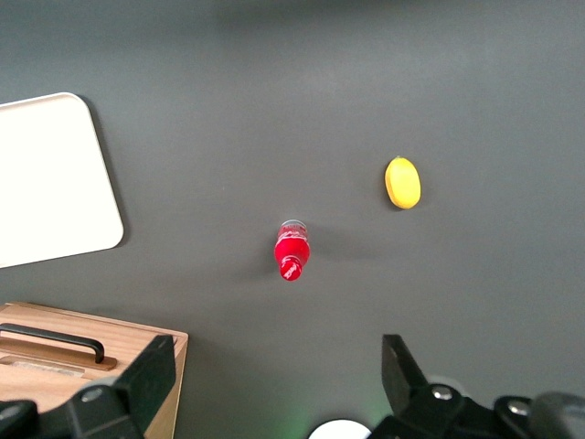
In camera coordinates, pixel column 502, row 160 has a depth of 23.3 inches.
The 3D distance between pixel column 350, row 79 and pixel column 265, row 227 comes to 11.1 inches.
Measured point to point, pixel column 502, row 160 and pixel column 477, row 56 are 6.9 inches apart.
From the lens, pixel column 148, row 259 is about 24.4 inches away.
Relative to the camera, pixel column 265, row 227 sits at a depth of 24.0 inches.
The photo places pixel column 350, row 79 at a depth of 22.2 inches.
From the viewpoint of this photo, pixel column 232, row 100 is 22.4 inches away.
From the lens, pixel column 477, row 56 is about 22.1 inches away.
